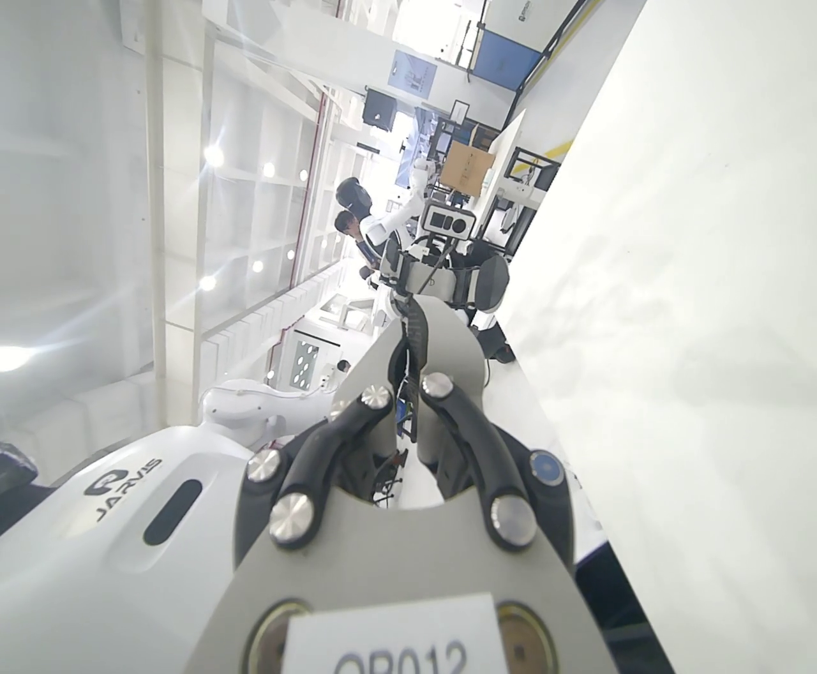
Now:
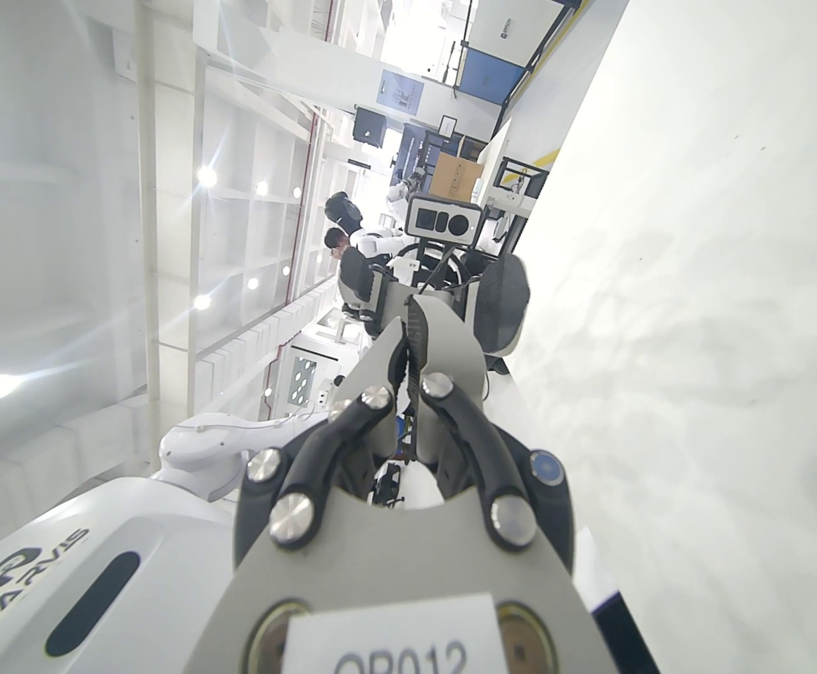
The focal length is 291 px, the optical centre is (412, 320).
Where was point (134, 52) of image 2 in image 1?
[143, 25]
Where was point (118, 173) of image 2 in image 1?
[126, 149]
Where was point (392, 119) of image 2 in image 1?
[403, 102]
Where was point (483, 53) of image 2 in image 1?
[500, 36]
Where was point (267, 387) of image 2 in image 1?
[269, 369]
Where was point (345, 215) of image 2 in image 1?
[356, 201]
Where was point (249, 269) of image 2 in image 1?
[254, 252]
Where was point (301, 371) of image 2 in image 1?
[303, 356]
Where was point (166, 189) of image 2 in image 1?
[174, 167]
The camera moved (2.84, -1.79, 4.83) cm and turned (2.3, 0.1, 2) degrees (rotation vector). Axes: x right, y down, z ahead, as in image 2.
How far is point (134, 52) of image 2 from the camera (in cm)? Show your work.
In image 1: (143, 25)
Lens distortion: too large to triangulate
Depth by eye ≈ 252.4 cm
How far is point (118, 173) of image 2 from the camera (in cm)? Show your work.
In image 1: (126, 149)
Lens distortion: too large to triangulate
Depth by eye ≈ 271.9 cm
